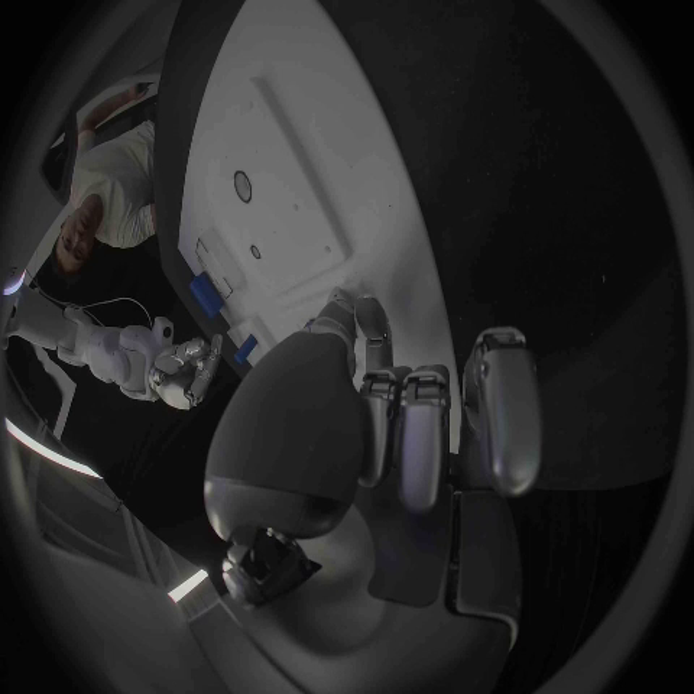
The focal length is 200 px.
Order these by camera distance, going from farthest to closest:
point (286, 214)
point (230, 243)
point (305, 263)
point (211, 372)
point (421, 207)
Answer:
point (211, 372), point (230, 243), point (305, 263), point (286, 214), point (421, 207)

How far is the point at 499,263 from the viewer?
0.09m

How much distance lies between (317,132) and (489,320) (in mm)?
136

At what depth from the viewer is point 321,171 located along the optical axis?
0.324 ft

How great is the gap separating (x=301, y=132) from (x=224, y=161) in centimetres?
7.6

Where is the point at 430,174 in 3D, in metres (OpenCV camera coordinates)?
(0.039, -0.070, 0.080)

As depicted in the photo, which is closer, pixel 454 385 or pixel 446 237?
pixel 446 237

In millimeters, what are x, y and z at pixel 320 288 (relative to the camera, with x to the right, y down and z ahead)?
(-26, -40, 161)

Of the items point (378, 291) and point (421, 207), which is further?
point (378, 291)

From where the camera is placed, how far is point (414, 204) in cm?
8.9

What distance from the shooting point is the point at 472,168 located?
0.07 m

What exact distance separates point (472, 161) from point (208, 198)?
22.9cm

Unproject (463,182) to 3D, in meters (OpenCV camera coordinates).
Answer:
(0.054, -0.064, 0.074)

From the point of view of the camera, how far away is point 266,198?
11.8 centimetres

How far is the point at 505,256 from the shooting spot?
0.271ft

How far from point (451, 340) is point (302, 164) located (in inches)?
5.23

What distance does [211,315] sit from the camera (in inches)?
11.02

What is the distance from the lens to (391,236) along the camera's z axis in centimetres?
10.6

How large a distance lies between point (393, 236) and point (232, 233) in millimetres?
168

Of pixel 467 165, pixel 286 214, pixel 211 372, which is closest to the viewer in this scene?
pixel 467 165

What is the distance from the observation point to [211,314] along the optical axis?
0.28m

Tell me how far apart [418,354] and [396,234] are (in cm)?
7.8
